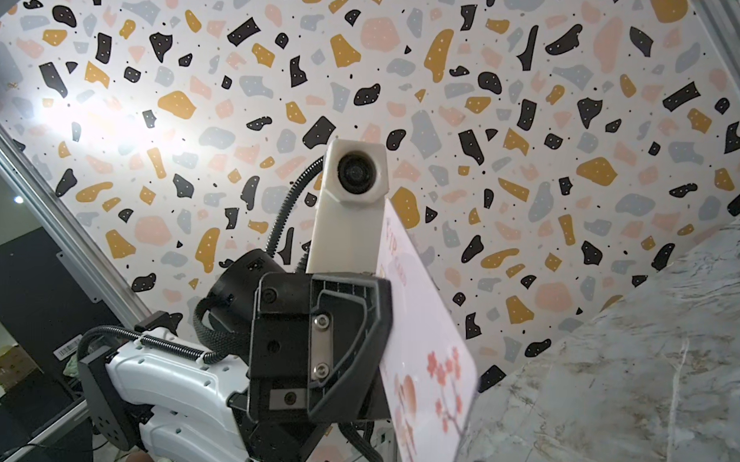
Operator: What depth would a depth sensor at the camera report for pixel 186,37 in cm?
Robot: ~69.1 centimetres.
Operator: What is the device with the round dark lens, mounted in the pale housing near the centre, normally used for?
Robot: It appears to be a camera, which is normally used for capturing images or video.
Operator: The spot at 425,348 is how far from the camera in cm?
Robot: ~9.9 centimetres.
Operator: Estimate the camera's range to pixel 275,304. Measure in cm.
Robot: ~19.9 centimetres.
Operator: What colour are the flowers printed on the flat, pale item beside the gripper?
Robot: The printed flowers are a pinkish-red colour.
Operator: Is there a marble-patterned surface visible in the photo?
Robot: Yes, a marble-patterned surface is visible on the right side of the photo.
